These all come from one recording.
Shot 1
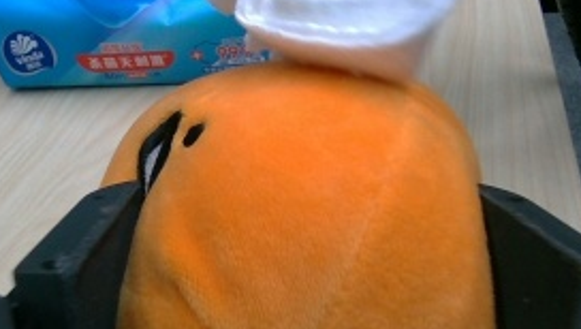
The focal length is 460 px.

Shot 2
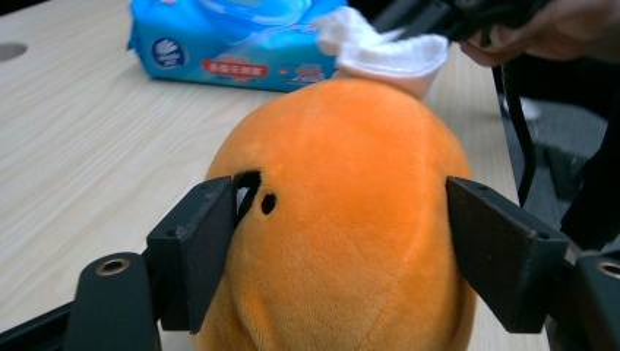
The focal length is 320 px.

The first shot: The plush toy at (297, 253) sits 6.4 cm from the camera.
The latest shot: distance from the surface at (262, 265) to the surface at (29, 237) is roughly 18.5 cm
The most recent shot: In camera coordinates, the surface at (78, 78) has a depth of 30.7 cm.
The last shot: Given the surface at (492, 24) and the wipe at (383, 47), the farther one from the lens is the surface at (492, 24).
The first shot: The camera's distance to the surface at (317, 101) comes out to 8.9 cm.
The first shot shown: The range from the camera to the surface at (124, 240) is 7.7 cm.
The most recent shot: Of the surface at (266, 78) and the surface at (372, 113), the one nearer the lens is the surface at (372, 113).
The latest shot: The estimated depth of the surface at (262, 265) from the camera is 8.2 cm.
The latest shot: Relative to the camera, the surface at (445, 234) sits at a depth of 8.7 cm.
